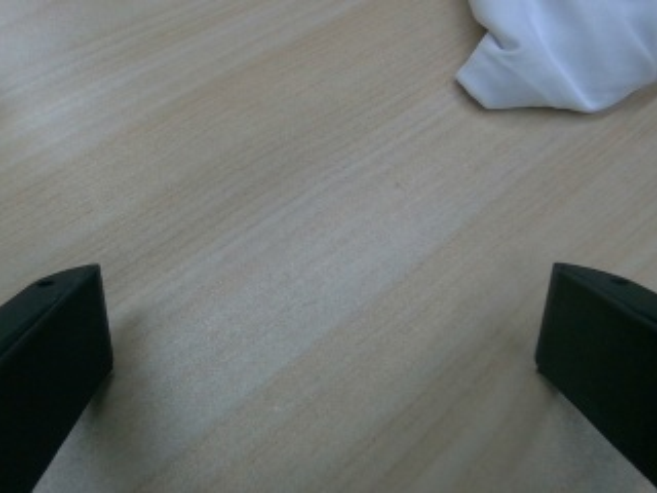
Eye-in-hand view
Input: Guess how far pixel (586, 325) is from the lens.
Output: 3.1in
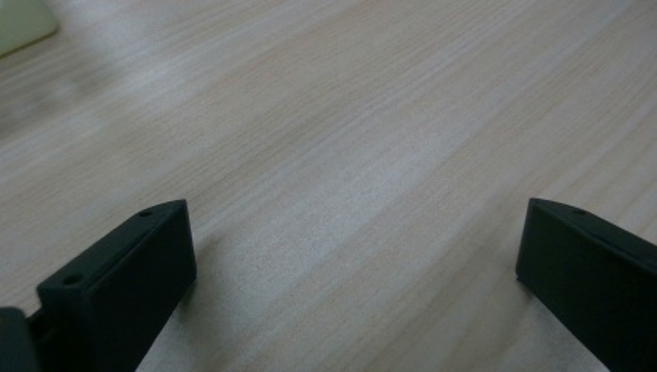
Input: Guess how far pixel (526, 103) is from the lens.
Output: 5.1in
